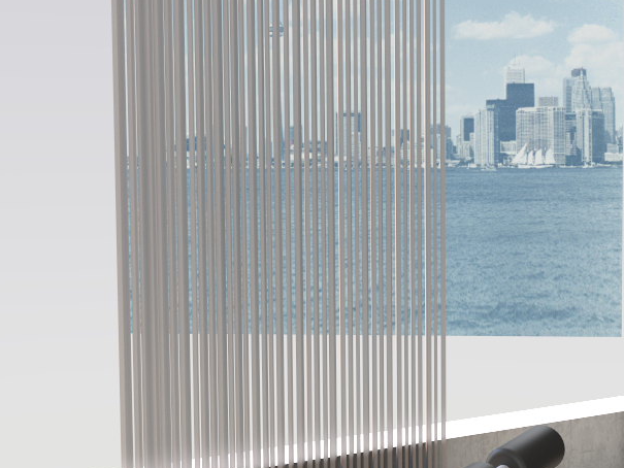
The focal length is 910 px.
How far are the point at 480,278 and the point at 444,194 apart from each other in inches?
1163

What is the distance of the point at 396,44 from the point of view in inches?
118

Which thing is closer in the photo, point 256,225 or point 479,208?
point 256,225

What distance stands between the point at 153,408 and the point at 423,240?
29.8 m

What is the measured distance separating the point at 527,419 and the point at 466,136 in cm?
2896

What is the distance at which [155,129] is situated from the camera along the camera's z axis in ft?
8.91

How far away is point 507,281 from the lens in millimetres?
31938

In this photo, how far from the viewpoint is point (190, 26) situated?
8.94 ft

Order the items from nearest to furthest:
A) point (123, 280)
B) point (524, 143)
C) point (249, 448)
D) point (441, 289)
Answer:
1. point (123, 280)
2. point (249, 448)
3. point (441, 289)
4. point (524, 143)

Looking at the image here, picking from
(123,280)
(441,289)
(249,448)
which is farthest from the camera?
(441,289)

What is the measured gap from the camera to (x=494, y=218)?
31855 millimetres

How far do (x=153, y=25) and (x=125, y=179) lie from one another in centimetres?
46

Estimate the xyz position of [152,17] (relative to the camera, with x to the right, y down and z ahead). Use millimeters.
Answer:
(-473, -644, 2729)

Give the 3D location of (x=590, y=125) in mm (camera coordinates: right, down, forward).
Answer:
(9653, -3773, 31132)

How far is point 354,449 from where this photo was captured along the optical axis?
3.15m

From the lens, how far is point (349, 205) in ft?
9.71

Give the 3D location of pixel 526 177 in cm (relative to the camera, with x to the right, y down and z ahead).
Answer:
(750, -197, 3159)

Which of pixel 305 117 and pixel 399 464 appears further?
pixel 399 464

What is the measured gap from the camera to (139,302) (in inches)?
109

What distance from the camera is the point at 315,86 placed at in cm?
289

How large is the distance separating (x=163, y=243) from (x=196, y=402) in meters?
0.49

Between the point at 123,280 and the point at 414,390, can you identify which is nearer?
the point at 123,280

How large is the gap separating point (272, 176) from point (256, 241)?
98.6 feet
